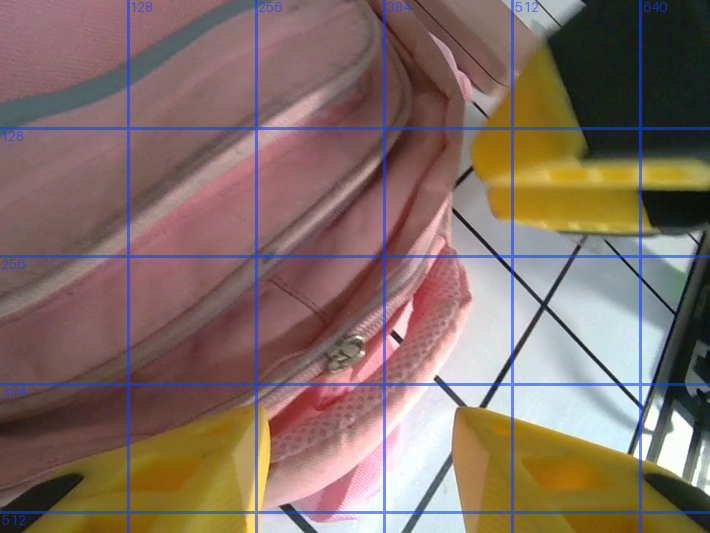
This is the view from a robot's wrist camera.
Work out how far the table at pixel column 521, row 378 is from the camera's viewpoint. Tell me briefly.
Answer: Close to 26.7 cm.
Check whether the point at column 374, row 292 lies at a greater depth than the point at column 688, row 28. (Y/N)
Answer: Y
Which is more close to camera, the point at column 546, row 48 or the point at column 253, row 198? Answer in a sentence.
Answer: The point at column 546, row 48 sits closer.
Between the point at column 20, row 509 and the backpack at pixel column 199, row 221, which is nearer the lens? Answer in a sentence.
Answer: The point at column 20, row 509 is closer.
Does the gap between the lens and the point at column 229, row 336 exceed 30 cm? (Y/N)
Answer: N
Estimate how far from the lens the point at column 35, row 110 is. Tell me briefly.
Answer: 15.0 cm from the camera.
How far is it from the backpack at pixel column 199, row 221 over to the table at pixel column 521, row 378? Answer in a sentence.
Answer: It's about 21.0 cm.
